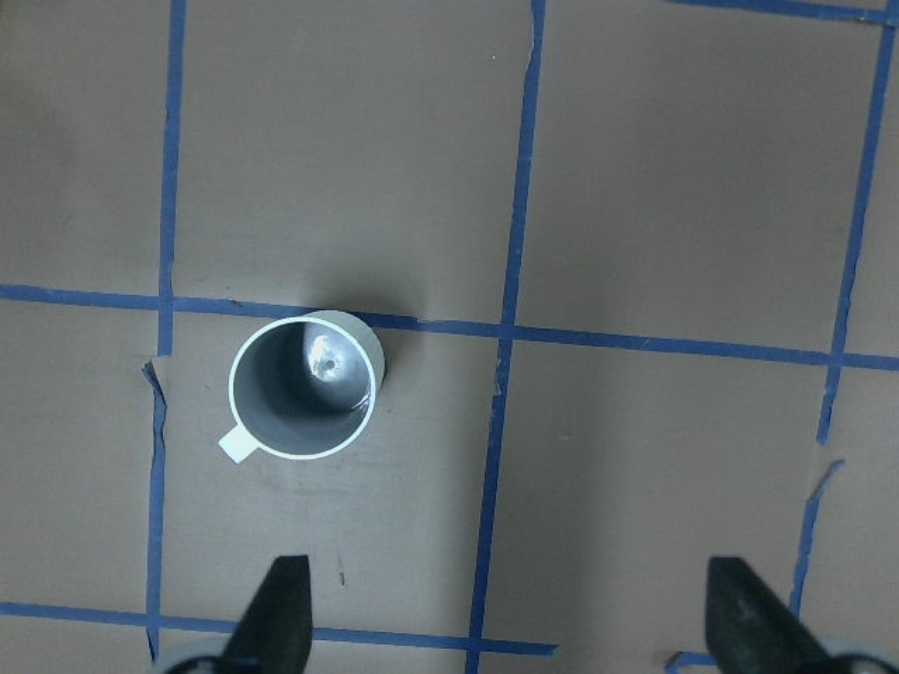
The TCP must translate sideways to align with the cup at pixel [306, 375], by 0.119 m to the left.
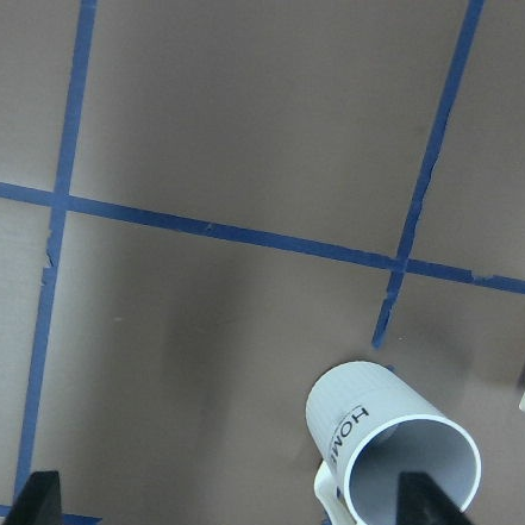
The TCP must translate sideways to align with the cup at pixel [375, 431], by 0.098 m to the right.
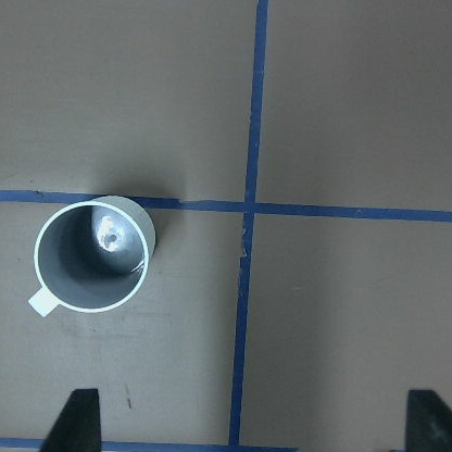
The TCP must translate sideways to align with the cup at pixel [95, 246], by 0.121 m to the left.
